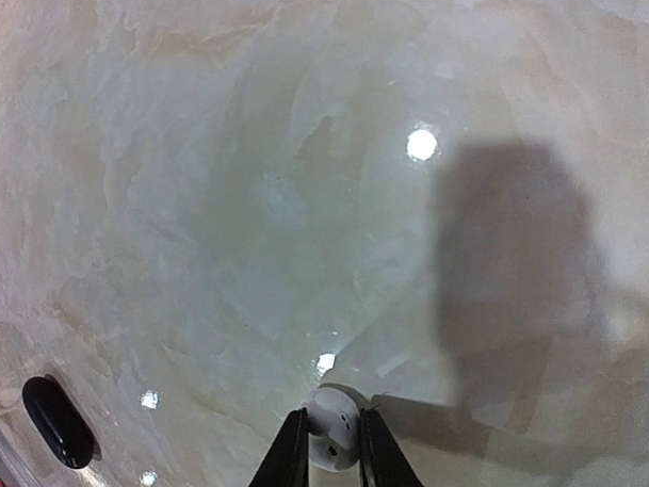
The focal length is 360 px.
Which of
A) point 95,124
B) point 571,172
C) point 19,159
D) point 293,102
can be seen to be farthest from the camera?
point 19,159

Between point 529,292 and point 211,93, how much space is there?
0.109m

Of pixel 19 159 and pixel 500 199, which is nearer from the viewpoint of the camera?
pixel 500 199

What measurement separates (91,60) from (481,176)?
0.166 metres

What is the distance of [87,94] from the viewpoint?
0.130 metres

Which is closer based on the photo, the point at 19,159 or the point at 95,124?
the point at 95,124

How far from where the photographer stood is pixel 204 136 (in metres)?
0.109

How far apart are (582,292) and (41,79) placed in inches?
10.18

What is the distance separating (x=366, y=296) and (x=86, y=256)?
0.128 metres

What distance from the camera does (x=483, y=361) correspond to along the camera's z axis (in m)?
0.088

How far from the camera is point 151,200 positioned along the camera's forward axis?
121 millimetres

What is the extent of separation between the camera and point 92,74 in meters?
0.128

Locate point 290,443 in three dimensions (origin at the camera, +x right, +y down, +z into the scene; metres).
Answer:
(-0.008, 0.046, 0.074)

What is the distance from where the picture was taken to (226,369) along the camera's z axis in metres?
0.119

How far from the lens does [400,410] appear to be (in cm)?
9.8

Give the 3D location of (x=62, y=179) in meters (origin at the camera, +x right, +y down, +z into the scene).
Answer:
(-0.128, -0.031, 0.144)

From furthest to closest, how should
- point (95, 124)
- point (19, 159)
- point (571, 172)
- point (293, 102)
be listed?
point (19, 159)
point (95, 124)
point (293, 102)
point (571, 172)

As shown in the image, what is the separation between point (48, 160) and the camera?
0.148 m

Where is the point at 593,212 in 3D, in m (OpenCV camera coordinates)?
(0.066, -0.007, 0.073)

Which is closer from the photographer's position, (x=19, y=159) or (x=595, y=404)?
(x=595, y=404)

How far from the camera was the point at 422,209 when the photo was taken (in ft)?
0.290

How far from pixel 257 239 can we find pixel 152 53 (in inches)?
3.26

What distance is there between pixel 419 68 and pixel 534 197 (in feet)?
0.142
